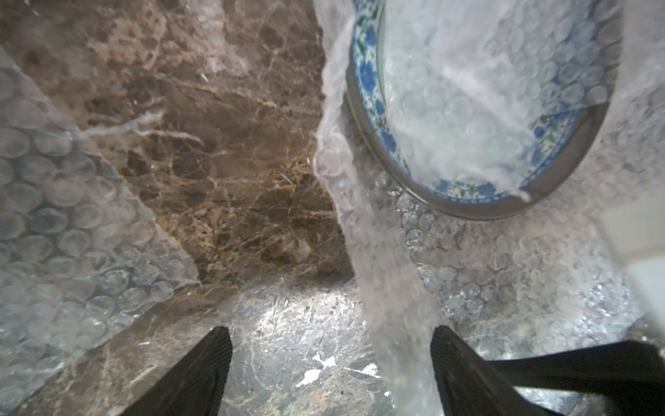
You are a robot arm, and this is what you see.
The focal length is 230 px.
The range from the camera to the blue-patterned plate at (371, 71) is 11 cm.
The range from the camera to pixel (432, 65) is 12 cm.
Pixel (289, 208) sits 12 cm from the camera.
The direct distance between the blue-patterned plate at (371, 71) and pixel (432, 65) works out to 4 cm.
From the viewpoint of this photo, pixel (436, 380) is 9 cm away.
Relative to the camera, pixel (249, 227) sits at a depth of 11 cm.
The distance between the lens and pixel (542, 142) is 13 cm.
